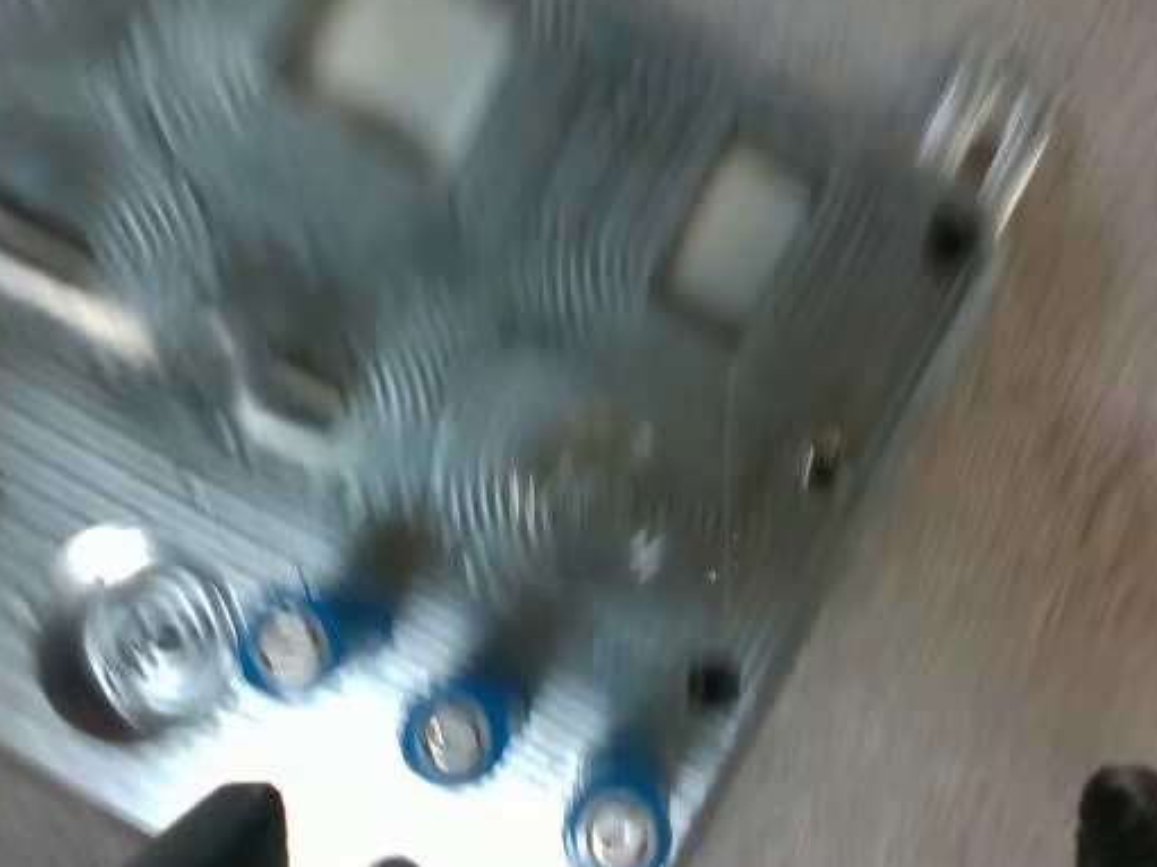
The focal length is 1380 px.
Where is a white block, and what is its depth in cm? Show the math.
Position in the image: (415, 39)
Edges: (335, 0), (491, 97)
Apparent span = √((491 − 335)² + (97 − 0)²) = 184 px
Actual span ≈ 3.5 cm
Distance from the camera = focal length × actual span / apparent span = 1380 × 3.5 / 184 = 26.2 cm
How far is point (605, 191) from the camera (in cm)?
25.9
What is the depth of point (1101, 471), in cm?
31.9
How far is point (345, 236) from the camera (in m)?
0.259
